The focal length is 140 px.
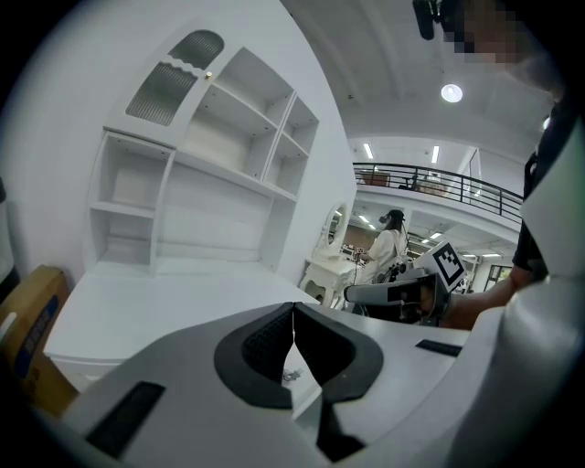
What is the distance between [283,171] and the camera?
38.31 inches

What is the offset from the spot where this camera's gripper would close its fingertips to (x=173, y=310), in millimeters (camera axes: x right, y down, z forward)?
(-379, 182, 210)

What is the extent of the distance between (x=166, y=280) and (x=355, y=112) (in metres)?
5.855

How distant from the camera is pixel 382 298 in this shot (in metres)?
0.155

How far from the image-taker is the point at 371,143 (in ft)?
14.115

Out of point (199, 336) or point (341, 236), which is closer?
point (199, 336)

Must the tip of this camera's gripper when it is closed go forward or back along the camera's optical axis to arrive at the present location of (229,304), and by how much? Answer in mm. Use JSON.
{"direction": "forward", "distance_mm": 359}

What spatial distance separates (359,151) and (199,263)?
6275 millimetres

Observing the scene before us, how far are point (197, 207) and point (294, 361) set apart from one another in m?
0.870

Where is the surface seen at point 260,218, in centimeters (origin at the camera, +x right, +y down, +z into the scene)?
(-22.8, -12.6, 99.8)

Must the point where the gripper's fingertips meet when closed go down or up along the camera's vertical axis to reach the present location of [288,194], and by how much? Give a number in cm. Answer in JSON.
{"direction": "up", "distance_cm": 29.9}

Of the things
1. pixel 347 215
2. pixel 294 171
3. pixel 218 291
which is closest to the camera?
pixel 218 291

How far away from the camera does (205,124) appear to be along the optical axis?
54.9 centimetres

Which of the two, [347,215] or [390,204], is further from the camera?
[390,204]

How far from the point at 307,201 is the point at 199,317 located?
122.6 cm

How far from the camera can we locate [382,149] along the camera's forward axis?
4.155 meters

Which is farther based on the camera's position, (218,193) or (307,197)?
(307,197)

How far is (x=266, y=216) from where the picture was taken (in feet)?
3.379

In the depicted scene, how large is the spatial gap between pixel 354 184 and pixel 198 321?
2.482 m

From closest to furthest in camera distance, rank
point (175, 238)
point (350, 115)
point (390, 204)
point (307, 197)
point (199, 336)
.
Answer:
point (199, 336) < point (175, 238) < point (307, 197) < point (390, 204) < point (350, 115)

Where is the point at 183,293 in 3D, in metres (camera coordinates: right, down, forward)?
(-0.401, 0.218, 0.411)

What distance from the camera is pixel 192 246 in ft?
2.290

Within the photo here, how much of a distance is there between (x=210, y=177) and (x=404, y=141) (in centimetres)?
584.3

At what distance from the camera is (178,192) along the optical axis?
1.902 feet

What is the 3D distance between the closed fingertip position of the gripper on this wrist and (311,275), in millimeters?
1528

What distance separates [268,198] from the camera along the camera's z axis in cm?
99.6

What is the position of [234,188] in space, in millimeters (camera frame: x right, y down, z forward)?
(-356, -288, 798)
